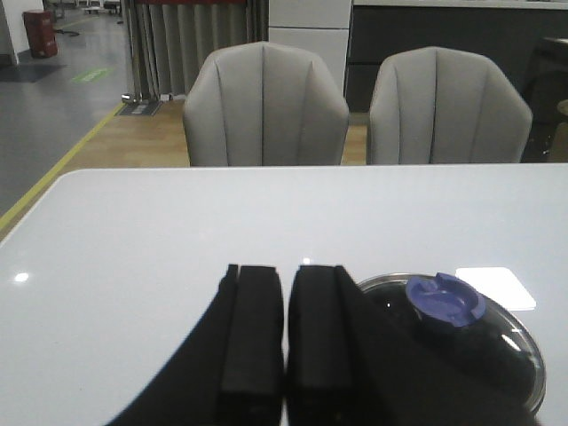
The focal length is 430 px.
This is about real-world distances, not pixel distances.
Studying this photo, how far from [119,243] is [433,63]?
42.98 inches

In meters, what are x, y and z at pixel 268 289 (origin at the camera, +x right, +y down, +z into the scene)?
(-0.004, 0.022, 0.098)

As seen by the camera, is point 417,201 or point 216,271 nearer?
point 216,271

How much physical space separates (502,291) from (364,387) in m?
0.58

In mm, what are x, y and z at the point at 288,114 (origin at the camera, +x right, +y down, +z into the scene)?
(13, -241, 1338)

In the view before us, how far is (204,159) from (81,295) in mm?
771

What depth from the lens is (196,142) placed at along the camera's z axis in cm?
125.6

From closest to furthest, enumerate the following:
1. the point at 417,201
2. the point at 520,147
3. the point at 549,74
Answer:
the point at 417,201 → the point at 520,147 → the point at 549,74

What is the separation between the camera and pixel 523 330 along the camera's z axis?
0.39m

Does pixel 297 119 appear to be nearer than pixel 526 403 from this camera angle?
No

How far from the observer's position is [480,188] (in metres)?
0.85

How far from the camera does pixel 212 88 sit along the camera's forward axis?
4.164 ft

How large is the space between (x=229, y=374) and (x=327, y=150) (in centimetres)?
124.6

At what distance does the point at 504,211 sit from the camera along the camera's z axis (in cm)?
76.7

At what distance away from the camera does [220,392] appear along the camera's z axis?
70mm

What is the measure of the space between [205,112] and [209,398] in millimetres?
1236

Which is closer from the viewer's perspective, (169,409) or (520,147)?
(169,409)

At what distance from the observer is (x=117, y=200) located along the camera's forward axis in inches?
30.27

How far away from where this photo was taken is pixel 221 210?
74.6 cm

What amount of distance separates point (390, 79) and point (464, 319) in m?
1.06

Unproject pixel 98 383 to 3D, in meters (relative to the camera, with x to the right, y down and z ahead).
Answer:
(-0.184, 0.189, 0.435)

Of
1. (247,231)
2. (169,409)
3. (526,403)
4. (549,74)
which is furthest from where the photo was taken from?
(549,74)

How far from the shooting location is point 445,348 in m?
0.37
